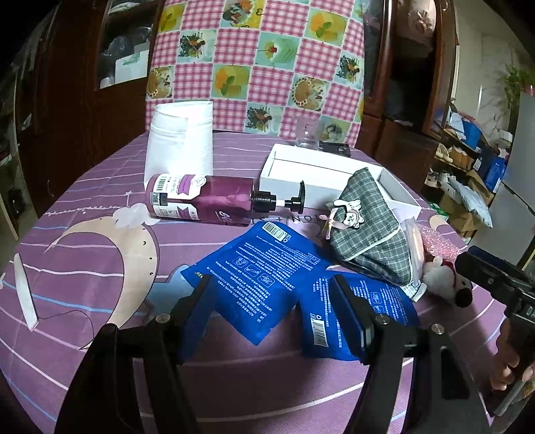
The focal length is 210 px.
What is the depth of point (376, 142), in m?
0.700
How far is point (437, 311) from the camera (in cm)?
16.0
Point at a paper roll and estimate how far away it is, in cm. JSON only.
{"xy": [179, 148], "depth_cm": 22.7}
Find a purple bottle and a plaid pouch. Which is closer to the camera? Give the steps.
Purple bottle: pixel (203, 198), depth ≈ 21.5 cm
Plaid pouch: pixel (372, 247), depth ≈ 18.0 cm
Compare the depths: 18.0 < 21.5
Answer: plaid pouch
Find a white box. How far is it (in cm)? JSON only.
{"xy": [326, 174], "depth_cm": 41.7}
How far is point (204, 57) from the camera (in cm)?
44.4
